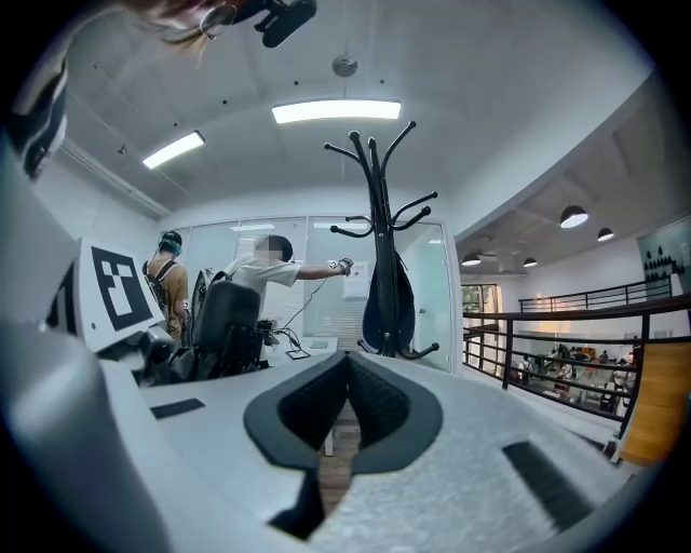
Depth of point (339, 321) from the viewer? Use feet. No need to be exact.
In camera coordinates, point (339, 321) has a depth of 7 feet.
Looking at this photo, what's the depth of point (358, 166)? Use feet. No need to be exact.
Point (358, 166) lies at roughly 8 feet from the camera.
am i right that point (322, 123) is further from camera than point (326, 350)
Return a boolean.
True
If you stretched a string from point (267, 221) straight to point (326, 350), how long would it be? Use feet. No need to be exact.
The distance separating point (267, 221) and point (326, 350) is roughly 7 feet.
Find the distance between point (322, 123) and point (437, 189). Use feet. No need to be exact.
The estimated distance from point (437, 189) to point (322, 123) is 7 feet.
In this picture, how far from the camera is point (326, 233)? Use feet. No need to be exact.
The distance from the camera to point (326, 233) is 7 feet.
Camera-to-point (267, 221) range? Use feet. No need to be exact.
From the viewpoint of this photo, point (267, 221) is 7 feet away.
